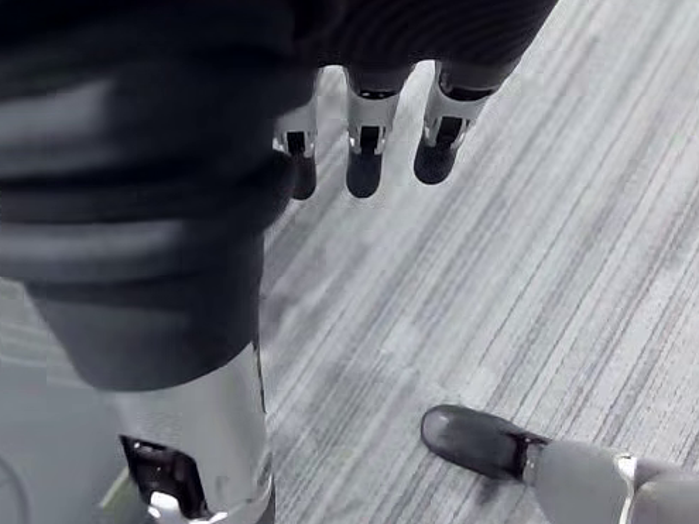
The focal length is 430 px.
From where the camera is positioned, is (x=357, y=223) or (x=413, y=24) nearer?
(x=413, y=24)

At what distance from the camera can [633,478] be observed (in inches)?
10.66

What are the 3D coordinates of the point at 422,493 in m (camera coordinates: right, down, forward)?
(0.089, 0.285, 0.529)

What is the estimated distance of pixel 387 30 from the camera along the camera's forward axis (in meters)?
0.074

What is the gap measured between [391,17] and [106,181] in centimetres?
5.2

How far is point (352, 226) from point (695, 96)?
0.527 meters

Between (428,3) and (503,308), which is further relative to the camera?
(503,308)

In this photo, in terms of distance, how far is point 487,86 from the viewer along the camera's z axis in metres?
0.124

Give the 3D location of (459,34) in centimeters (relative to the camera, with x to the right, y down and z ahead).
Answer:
(2.0, -4.2, 8.2)

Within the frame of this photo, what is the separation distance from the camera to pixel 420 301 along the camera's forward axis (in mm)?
614

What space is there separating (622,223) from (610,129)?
0.153 meters

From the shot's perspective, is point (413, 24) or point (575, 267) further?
point (575, 267)

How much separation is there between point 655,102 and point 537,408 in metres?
0.484

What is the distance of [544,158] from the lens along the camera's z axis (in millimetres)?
666

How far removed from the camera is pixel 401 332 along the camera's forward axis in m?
0.603

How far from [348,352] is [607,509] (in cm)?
36.9

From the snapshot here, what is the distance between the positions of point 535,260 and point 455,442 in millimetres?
270

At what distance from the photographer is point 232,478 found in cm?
7.3

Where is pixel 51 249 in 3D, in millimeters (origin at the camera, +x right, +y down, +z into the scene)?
(-36, -2, 48)

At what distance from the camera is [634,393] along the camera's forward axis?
0.541 metres

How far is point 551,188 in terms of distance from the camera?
0.648 metres
